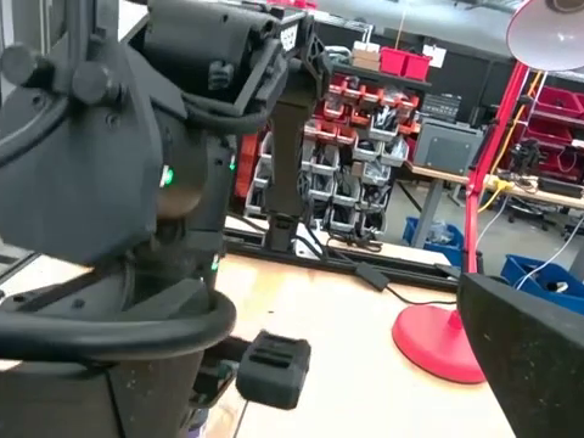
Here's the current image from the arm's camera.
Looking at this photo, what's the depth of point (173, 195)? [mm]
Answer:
That's 168 millimetres.
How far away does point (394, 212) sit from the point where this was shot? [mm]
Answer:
Approximately 3479 millimetres.
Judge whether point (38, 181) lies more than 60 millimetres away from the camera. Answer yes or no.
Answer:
Yes
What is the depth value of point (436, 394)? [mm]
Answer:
It's about 464 millimetres away.
